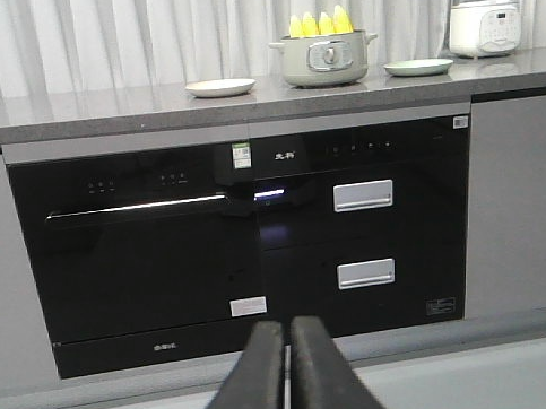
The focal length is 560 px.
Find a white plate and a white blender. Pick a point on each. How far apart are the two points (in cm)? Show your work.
White plate: pixel (223, 87), depth ≈ 151.7 cm
White blender: pixel (484, 2), depth ≈ 183.4 cm
Offset across the image ≈ 88.1 cm
Depth offset = 183.4 - 151.7 = 31.7 cm
Distance = sqrt(offset across the image^2 + depth offset^2) = sqrt(88.1^2 + 31.7^2) = 93.6 cm
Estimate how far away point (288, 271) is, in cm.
156.4
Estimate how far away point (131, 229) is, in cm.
145.1
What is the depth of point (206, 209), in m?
1.463
